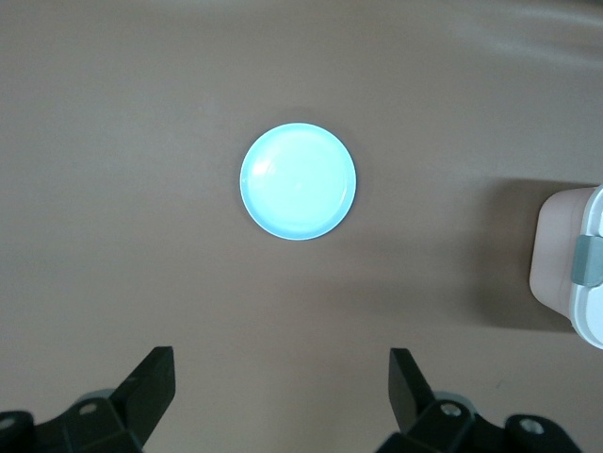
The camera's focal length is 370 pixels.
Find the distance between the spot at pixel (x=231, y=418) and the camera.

About 64 centimeters

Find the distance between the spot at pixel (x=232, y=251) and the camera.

About 61 centimeters

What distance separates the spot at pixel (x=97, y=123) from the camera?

About 58 centimeters

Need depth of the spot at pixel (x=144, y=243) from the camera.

About 61 centimeters

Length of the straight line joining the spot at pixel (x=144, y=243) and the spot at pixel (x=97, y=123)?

About 21 centimeters

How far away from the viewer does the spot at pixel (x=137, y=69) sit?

About 58 centimeters

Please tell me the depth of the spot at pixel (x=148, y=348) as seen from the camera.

About 62 centimeters

